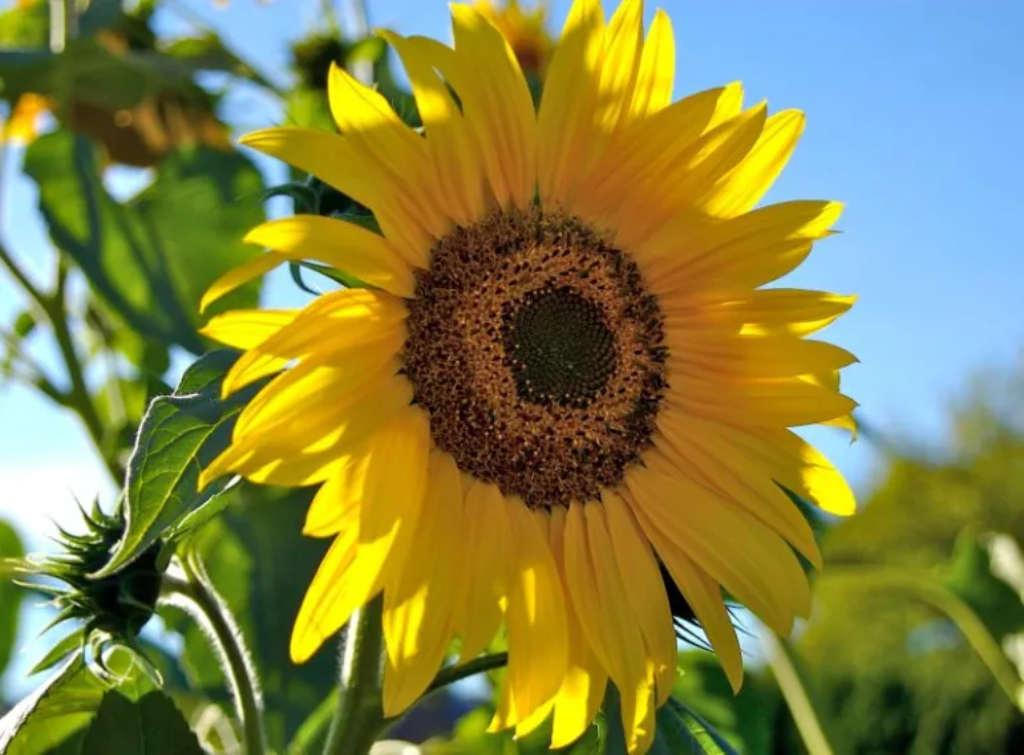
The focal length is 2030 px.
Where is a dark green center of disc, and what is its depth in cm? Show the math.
Pixel: (558, 348)
Opposite edges: (533, 292), (585, 405)
Size in the image = sqrt((585 - 533)**2 + (405 - 292)**2) = 124 px
Physical size ~ 3.4 cm
Distance = focal length * physical size / size in the image = 2030 * 3.4 / 124 = 55.7 cm
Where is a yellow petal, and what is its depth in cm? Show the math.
Pixel: (424, 591)
Opposite edges: (397, 713), (450, 458)
Size in the image = sqrt((450 - 397)**2 + (713 - 458)**2) = 260 px
Physical size ~ 6.0 cm
Distance = focal length * physical size / size in the image = 2030 * 6.0 / 260 = 46.8 cm
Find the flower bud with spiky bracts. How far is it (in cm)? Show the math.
Pixel: (97, 596)
Opposite edges: (59, 527), (157, 680)
Size in the image = sqrt((157 - 59)**2 + (680 - 527)**2) = 182 px
Physical size ~ 4.3 cm
Distance = focal length * physical size / size in the image = 2030 * 4.3 / 182 = 48.0 cm
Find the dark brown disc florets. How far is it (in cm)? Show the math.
Pixel: (535, 354)
Opposite edges: (490, 216), (583, 498)
Size in the image = sqrt((583 - 490)**2 + (498 - 216)**2) = 297 px
Physical size ~ 7.8 cm
Distance = focal length * physical size / size in the image = 2030 * 7.8 / 297 = 53.3 cm
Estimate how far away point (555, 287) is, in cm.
54.8
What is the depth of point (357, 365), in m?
0.466
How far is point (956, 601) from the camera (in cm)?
79.9
